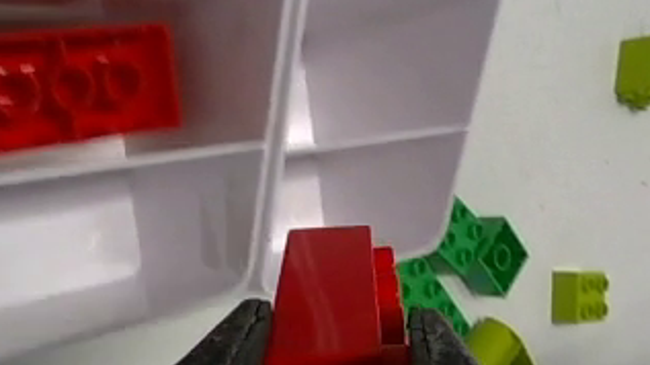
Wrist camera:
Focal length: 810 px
Query: If this photo were flipped left to right, which half would the green brick at column 577, row 292 appear in, right or left?
Result: left
Query: Filling the blank in 'the red lego at column 80, row 83 is to the ___ of the green brick at column 577, row 292', which word makes it false, right or left?
Result: right
Query: Does hugging the left side of the frame give less or more clearance from the red lego at column 80, row 83 than hugging the right side?
Result: less
